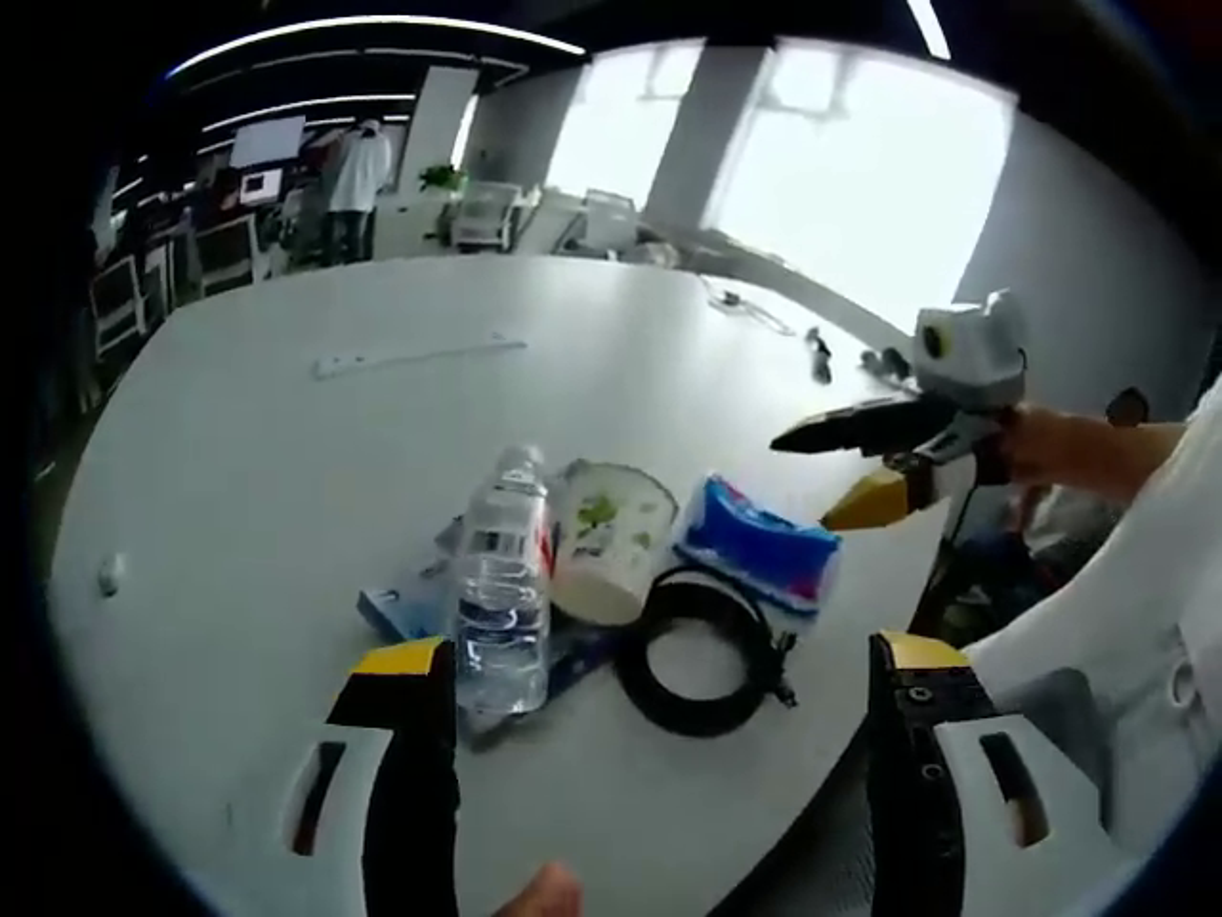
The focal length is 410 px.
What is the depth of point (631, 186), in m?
2.82
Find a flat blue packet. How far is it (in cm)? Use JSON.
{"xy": [394, 606], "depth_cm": 18.4}
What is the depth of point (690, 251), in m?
2.13
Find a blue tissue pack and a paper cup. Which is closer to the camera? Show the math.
Blue tissue pack: at (760, 547), depth ≈ 31.5 cm
Paper cup: at (610, 539), depth ≈ 21.6 cm
Comparison: 21.6 < 31.5
Closer: paper cup
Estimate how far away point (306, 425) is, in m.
0.28
